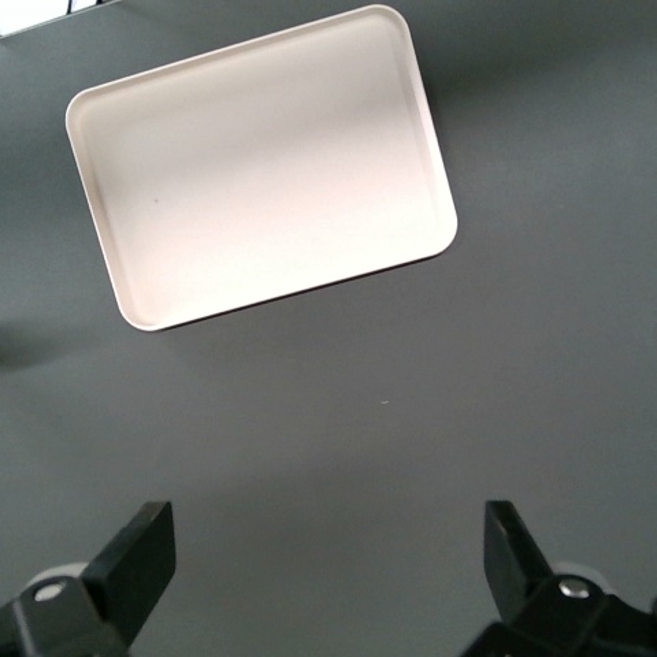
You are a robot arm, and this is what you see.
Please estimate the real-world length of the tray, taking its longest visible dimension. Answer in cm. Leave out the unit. 38.2
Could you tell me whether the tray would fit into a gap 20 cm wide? No.
